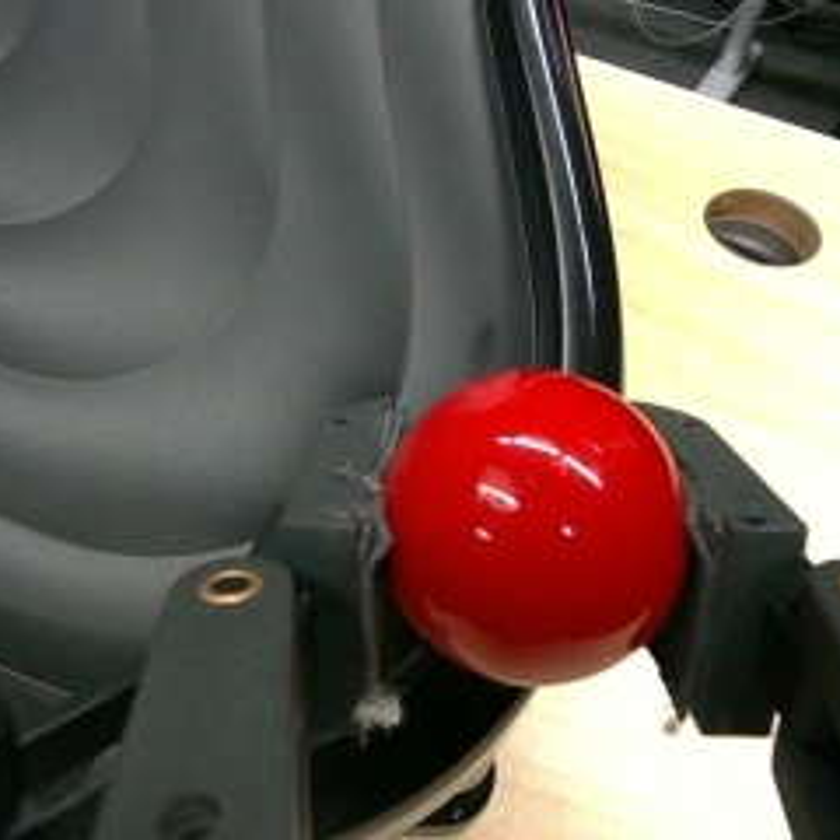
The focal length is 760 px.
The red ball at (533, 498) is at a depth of 3.1 inches.
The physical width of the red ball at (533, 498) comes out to 1.2 inches.
